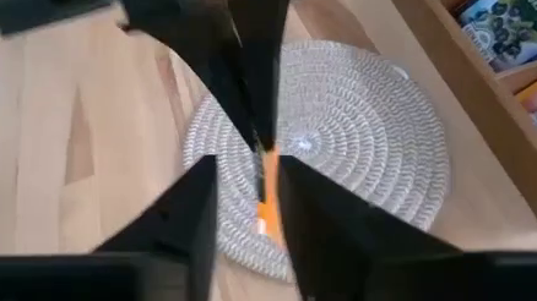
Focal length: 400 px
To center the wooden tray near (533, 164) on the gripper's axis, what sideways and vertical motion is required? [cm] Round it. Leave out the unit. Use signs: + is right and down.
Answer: +17, +6
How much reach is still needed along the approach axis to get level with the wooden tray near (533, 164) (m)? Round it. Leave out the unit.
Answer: 0.10
